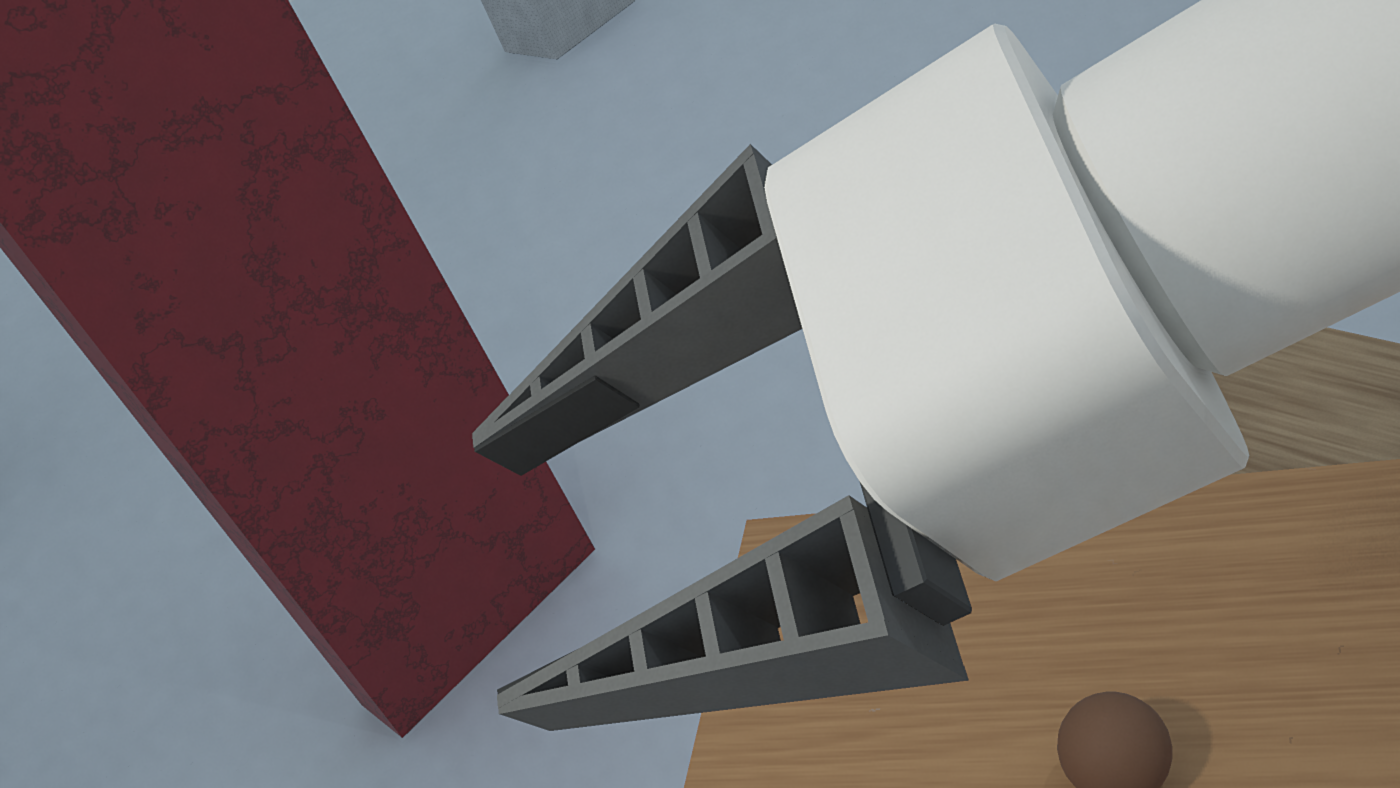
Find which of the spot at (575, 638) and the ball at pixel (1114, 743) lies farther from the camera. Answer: Between the spot at (575, 638) and the ball at pixel (1114, 743), the one lying at greater depth is the spot at (575, 638).
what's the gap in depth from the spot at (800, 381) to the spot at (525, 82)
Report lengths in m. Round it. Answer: The depth of the spot at (525, 82) minus the depth of the spot at (800, 381) comes out to 1.3 metres.
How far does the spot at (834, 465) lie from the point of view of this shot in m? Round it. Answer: In camera coordinates, the spot at (834, 465) has a depth of 2.0 metres.
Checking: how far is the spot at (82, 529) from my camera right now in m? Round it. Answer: The estimated depth of the spot at (82, 529) from the camera is 2.6 metres.
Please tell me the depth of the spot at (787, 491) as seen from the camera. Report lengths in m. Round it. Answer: The depth of the spot at (787, 491) is 2.0 metres.
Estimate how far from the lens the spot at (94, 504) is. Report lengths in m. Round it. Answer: The spot at (94, 504) has a depth from the camera of 2.7 metres.
